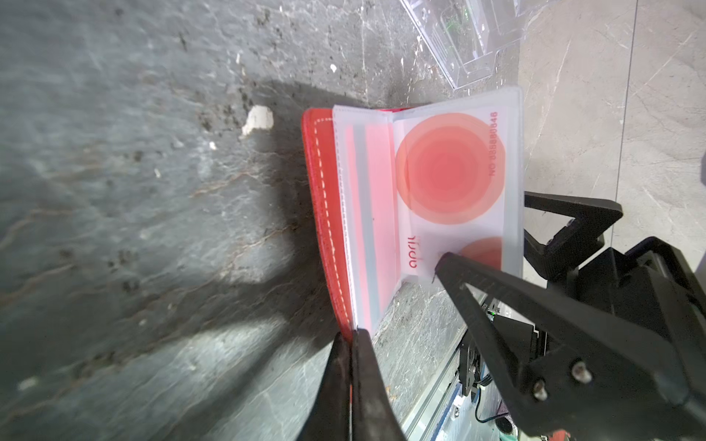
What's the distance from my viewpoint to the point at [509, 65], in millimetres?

Close to 453 millimetres.

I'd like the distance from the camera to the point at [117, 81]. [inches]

Depth: 2.2 inches.

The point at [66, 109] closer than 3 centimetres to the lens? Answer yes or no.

No.

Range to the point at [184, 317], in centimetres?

7.1 centimetres or so.

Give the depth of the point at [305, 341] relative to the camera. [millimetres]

Approximately 106 millimetres.

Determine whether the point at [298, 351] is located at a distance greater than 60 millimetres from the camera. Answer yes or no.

Yes.

